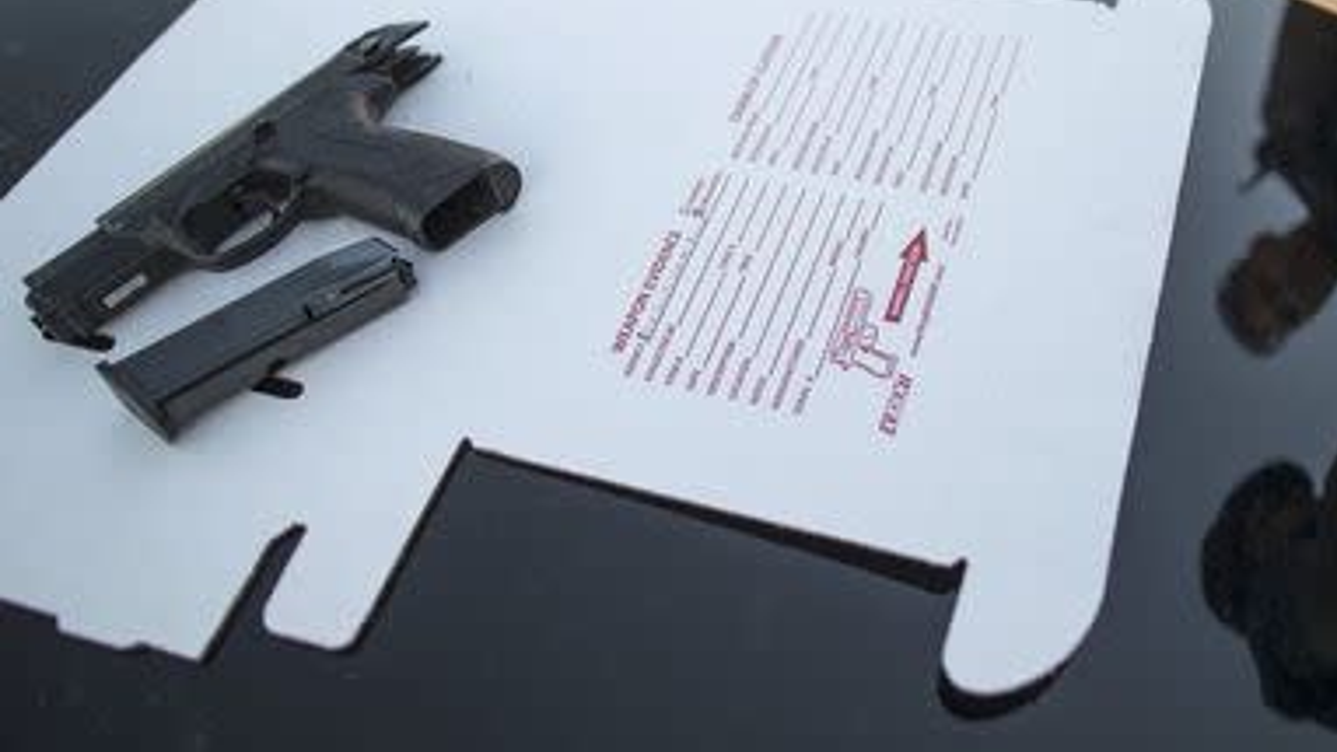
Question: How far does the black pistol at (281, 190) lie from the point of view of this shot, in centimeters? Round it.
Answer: About 82 cm.

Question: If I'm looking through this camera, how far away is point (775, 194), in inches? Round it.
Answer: About 31 in.

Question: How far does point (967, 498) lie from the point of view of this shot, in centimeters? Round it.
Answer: About 69 cm.

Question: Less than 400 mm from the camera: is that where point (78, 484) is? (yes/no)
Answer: No.

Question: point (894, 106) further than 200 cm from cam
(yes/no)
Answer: No.

